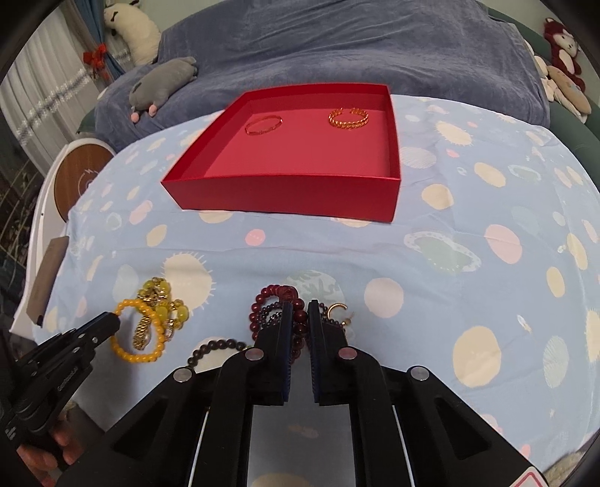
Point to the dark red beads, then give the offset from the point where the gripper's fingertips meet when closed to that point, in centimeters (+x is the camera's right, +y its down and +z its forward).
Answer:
(300, 316), offset (-0.1, 0.1, 0.4)

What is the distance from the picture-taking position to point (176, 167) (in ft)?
0.764

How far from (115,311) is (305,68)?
90.0 centimetres

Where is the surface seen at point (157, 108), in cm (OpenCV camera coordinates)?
(-68.0, -68.1, 78.9)

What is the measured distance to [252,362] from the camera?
7.3 cm

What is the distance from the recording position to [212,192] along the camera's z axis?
215mm

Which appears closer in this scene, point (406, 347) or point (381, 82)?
point (406, 347)

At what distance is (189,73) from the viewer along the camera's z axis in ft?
2.888

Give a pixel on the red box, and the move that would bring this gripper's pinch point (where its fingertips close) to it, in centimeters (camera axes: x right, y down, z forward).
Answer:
(293,191), offset (-0.8, -8.7, 6.0)

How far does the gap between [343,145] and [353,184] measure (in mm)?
130

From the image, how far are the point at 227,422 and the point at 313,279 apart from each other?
13.5 centimetres

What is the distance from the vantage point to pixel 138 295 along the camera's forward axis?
0.199 m

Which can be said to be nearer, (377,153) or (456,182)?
(456,182)

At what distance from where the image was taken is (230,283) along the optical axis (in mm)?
190

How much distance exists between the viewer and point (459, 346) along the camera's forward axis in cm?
12.9

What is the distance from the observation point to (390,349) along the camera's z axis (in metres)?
0.141

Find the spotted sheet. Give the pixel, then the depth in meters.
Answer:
[468, 224], 0.177 meters

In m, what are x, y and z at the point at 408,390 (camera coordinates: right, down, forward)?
(0.036, 0.046, 0.061)

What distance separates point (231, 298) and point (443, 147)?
30.4 cm

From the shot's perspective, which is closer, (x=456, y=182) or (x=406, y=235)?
(x=406, y=235)
